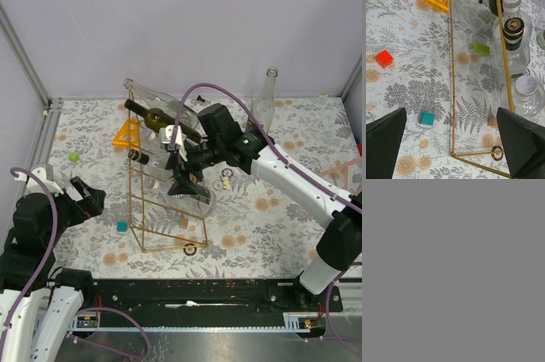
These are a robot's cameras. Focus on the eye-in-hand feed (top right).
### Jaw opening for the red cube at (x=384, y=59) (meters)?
0.031m.

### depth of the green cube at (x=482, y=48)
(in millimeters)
486mm.

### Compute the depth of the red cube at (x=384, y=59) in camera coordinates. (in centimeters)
33.6cm.

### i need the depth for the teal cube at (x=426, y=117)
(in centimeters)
34.7cm.

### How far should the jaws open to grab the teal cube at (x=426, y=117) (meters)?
0.031m.

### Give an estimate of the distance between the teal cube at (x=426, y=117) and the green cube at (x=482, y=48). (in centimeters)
27.4cm.

